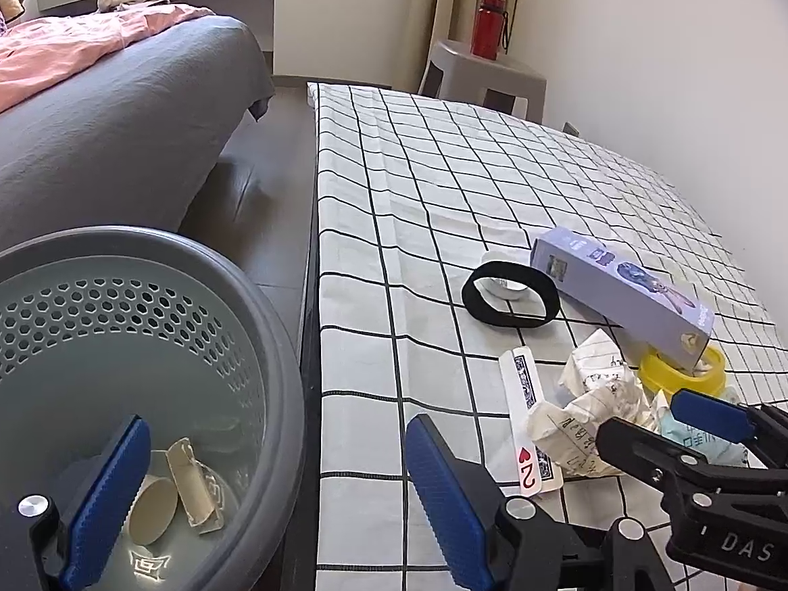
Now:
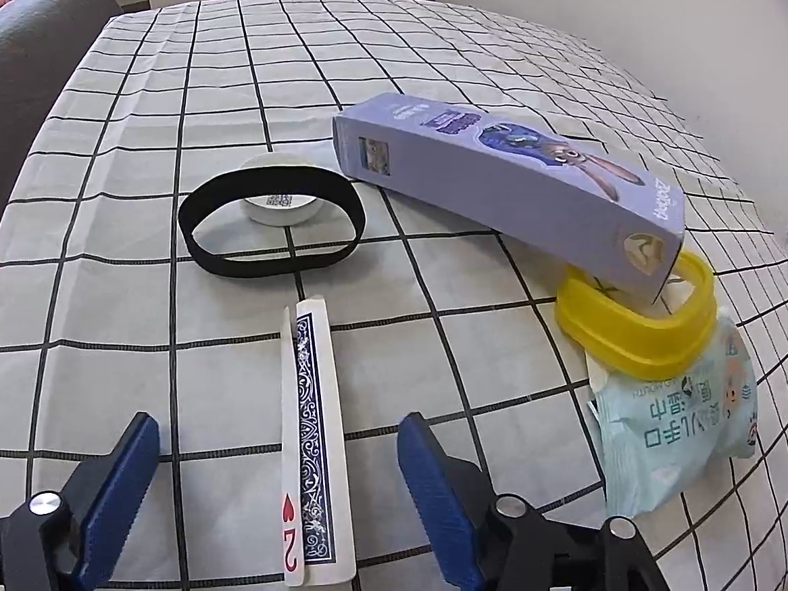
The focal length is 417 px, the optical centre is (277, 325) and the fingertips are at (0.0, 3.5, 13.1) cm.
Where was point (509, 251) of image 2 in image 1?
[616, 337]
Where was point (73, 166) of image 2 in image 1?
[362, 218]
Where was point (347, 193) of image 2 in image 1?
[550, 289]
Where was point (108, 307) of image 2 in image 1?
[423, 322]
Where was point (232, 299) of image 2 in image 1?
[488, 336]
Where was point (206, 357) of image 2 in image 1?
[482, 364]
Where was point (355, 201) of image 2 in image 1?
[553, 294]
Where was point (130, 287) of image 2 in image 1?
[430, 313]
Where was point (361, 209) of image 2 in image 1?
[557, 300]
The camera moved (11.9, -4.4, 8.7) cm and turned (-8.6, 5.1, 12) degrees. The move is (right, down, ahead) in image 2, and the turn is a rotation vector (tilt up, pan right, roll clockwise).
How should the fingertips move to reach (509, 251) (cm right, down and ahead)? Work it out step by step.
Match in image 1: (616, 337)
Lens distortion: too large to triangulate
Depth by eye: about 16.0 cm
Right of the camera: about 10.1 cm
Down from the camera: about -3.2 cm
Offset = (right, down, depth) - fingertips = (10.1, -3.2, 16.0) - (0.0, 3.5, 13.1) = (10.1, -6.7, 2.9) cm
Would the fingertips close on that exact spot? no
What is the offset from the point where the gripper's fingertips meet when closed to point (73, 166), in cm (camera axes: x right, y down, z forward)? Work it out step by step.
Match in image 1: (362, 218)
Lens distortion: too large to triangulate
Depth by eye: about 18.3 cm
Right of the camera: about -10.4 cm
Down from the camera: about -8.1 cm
Offset = (right, down, depth) - fingertips = (-10.4, -8.1, 18.3) - (0.0, 3.5, 13.1) = (-10.4, -11.6, 5.2) cm
Would the fingertips close on that exact spot? no
